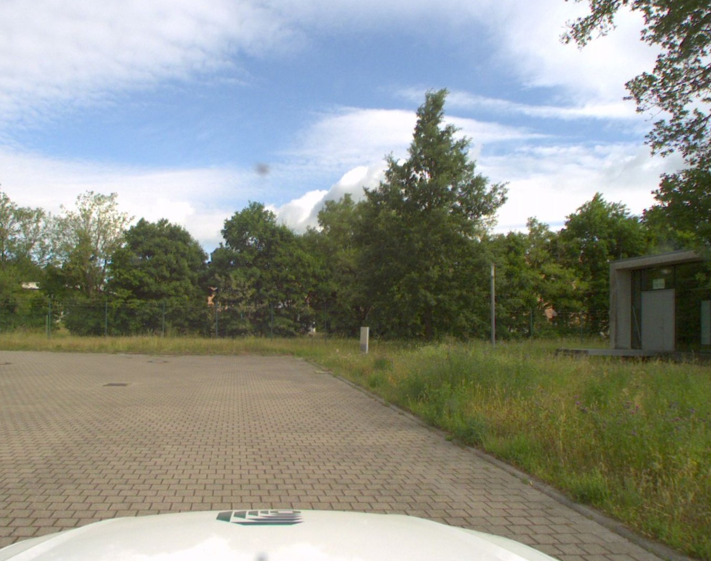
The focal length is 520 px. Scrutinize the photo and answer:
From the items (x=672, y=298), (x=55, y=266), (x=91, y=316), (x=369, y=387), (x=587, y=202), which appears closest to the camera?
(x=369, y=387)

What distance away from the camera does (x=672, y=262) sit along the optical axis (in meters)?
24.7

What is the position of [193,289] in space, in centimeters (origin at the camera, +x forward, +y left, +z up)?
(3959, 1315, -62)

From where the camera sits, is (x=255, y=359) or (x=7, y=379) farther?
(x=255, y=359)

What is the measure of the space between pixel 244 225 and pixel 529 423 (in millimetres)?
36799

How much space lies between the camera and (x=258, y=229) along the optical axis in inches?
1611

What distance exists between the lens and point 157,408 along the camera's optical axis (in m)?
8.41

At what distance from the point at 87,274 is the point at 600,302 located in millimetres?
41160

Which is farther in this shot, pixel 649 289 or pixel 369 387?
pixel 649 289

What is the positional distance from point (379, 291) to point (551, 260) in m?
22.0

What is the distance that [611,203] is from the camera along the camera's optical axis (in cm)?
4971

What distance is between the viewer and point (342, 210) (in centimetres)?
4088

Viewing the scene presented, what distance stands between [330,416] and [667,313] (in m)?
21.6

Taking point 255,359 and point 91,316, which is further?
point 91,316

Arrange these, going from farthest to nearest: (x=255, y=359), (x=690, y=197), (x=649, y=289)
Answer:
(x=649, y=289)
(x=255, y=359)
(x=690, y=197)

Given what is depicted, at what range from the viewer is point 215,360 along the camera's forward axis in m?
19.6

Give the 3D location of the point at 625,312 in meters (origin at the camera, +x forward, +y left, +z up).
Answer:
(26.93, -12.00, -1.57)

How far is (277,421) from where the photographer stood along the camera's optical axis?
779 centimetres

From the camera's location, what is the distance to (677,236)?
46.4 feet

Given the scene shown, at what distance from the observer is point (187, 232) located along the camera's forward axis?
4141 cm

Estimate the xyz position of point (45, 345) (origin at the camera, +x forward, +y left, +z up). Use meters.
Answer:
(21.02, 14.11, -2.85)

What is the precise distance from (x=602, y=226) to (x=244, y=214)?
2990cm

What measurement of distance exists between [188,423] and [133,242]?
35.9 meters
